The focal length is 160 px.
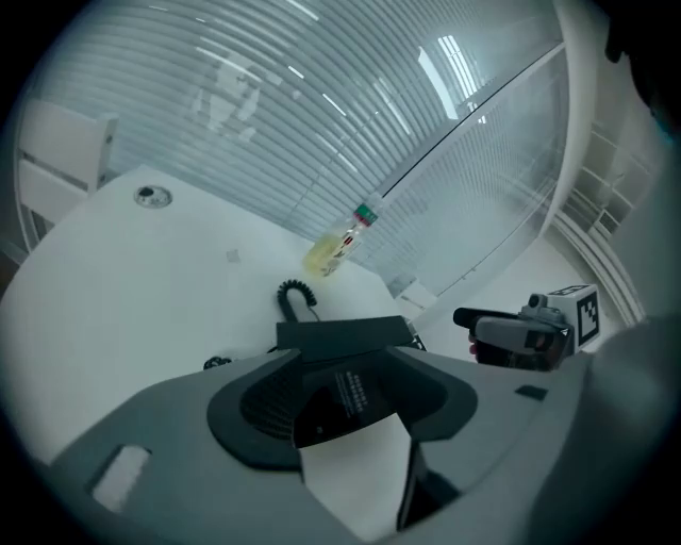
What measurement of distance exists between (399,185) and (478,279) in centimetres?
149.3

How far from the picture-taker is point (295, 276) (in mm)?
297

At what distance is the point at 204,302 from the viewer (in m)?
0.148

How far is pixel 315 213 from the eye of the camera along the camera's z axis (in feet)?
1.379

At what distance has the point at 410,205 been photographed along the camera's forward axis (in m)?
0.491

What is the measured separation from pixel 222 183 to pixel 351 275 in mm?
405

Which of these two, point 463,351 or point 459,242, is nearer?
point 459,242

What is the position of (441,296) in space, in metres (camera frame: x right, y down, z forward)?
(0.834, 0.209, 1.217)

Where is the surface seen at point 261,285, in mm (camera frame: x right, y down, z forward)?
(-120, 21, 225)

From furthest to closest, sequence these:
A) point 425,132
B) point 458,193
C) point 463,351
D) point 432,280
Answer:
1. point 463,351
2. point 432,280
3. point 458,193
4. point 425,132

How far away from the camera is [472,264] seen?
3.256 ft

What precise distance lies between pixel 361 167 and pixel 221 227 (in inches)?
13.43

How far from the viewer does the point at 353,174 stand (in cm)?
37.0

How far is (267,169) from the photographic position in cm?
29.7

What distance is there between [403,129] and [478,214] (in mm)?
602

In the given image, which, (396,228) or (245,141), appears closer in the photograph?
(245,141)

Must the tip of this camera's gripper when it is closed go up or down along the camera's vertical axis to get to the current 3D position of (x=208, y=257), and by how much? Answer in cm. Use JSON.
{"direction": "up", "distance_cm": 7.3}

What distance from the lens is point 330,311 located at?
304 millimetres

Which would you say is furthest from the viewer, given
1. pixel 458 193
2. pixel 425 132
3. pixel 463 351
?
pixel 463 351

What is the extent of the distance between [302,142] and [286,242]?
22.3 cm

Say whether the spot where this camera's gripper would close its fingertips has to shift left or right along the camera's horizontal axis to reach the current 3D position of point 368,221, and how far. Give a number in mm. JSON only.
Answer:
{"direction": "right", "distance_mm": 41}

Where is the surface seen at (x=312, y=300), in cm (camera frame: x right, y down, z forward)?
(-4.5, 4.5, 24.1)

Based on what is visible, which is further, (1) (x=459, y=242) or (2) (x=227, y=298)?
(1) (x=459, y=242)

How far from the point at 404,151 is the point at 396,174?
0.066 m

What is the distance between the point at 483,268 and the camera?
1.127 metres

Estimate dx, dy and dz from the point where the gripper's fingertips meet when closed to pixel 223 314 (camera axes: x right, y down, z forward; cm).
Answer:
(-14.5, -0.3, 4.9)

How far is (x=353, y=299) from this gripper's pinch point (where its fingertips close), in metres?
0.286
